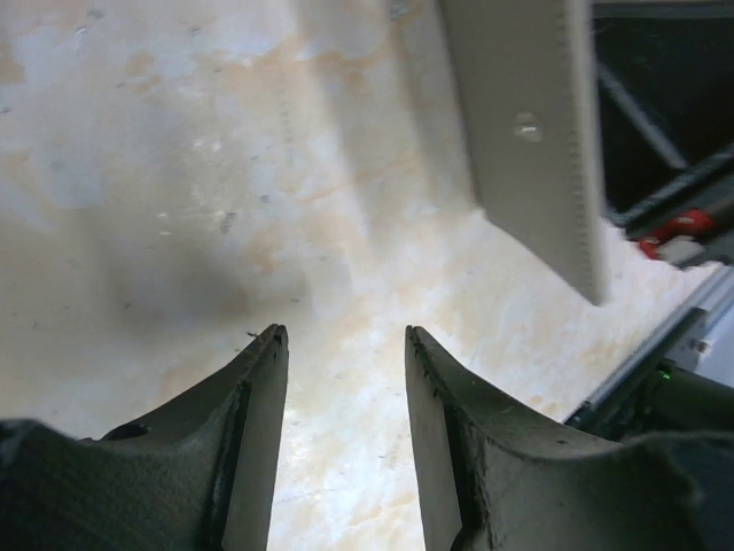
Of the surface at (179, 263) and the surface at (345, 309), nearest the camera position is the surface at (179, 263).
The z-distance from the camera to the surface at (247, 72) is 13.0 centimeters.
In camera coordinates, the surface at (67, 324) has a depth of 11.9 centimeters.
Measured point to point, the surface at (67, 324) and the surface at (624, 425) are 39.0 centimeters apart.
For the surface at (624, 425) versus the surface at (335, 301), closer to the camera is the surface at (335, 301).
